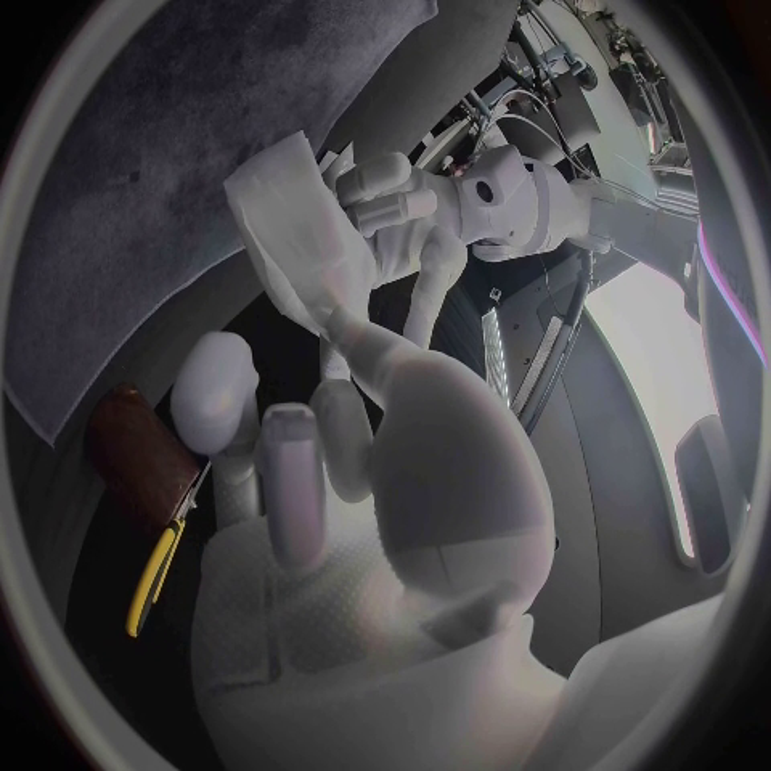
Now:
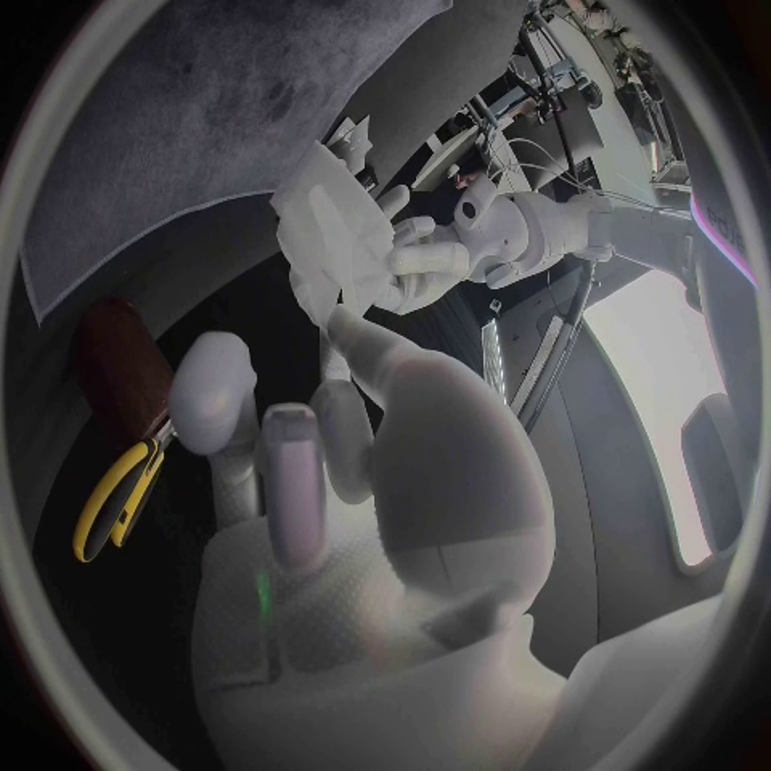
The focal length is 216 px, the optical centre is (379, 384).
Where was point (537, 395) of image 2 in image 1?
[538, 394]
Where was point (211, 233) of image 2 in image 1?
[199, 299]
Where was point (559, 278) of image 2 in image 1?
[558, 264]
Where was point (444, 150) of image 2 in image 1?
[437, 143]
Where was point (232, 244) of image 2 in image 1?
[222, 298]
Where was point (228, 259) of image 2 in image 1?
[220, 310]
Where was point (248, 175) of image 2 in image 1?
[228, 240]
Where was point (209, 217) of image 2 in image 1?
[195, 288]
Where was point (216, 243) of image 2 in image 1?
[205, 304]
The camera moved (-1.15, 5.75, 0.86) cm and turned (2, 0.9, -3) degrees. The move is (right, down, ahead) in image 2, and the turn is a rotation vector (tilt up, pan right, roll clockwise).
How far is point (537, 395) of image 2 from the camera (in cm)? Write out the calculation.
In image 1: (538, 394)
Lens distortion: too large to triangulate
Depth by eye ≈ 60.3 cm
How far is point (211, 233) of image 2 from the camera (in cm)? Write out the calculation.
In image 1: (199, 299)
Lens distortion: too large to triangulate
Depth by eye ≈ 18.3 cm
